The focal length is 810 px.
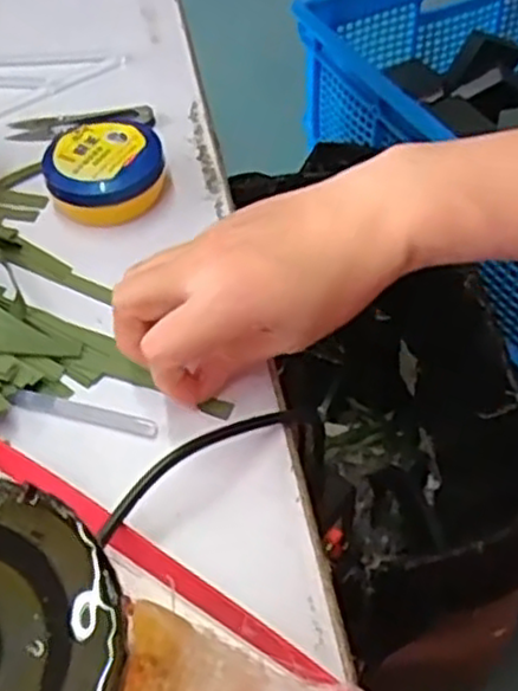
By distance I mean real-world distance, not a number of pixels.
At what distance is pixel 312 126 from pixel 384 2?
0.643 ft

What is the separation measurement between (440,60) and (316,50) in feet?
0.870

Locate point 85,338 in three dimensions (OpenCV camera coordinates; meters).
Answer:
(-0.092, -0.004, 0.424)

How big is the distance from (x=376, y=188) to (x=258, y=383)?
116mm

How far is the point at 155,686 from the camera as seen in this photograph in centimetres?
26.9

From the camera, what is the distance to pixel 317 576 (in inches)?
13.48

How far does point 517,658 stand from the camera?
109.9cm

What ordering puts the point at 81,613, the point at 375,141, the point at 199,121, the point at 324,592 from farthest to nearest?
the point at 375,141 → the point at 199,121 → the point at 324,592 → the point at 81,613

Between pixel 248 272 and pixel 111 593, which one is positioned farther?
pixel 248 272

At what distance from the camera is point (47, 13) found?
0.649 meters

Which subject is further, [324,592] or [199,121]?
[199,121]

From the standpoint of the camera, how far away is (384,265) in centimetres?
35.2

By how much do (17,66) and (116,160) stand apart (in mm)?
195

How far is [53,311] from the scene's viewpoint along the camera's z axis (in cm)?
43.9

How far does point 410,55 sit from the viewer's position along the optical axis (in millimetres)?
1208

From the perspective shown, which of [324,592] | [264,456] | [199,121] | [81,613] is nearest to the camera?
[81,613]

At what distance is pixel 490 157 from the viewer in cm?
35.3

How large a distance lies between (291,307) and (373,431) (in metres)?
0.793

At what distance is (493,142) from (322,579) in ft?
0.659

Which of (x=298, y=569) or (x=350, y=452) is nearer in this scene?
(x=298, y=569)

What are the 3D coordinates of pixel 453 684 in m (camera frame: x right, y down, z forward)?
(0.238, 0.416, 1.052)

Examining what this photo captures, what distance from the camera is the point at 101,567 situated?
0.265 metres

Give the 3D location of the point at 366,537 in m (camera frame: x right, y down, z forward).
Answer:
(0.127, 0.229, 1.002)
